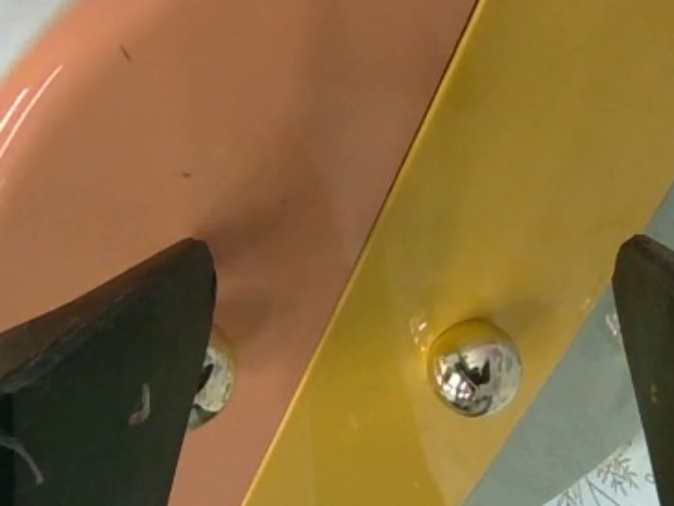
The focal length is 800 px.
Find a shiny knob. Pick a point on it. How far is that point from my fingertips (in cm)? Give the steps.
Where the fingertips would meet: at (413, 253), depth ≈ 14.9 cm
Shiny knob: at (471, 359), depth ≈ 18.6 cm
Forward = object depth - fingertip depth = 18.6 - 14.9 = 3.7 cm
Right of the fingertips ≈ 1.3 cm
Down from the fingertips ≈ 2.9 cm
Straight-line distance = sqrt(forward^2 + right^2 + down^2) = sqrt(3.7^2 + 1.3^2 + 2.9^2) = 4.9 cm
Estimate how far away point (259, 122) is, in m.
0.14
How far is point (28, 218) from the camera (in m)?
0.13
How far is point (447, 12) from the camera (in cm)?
14.4
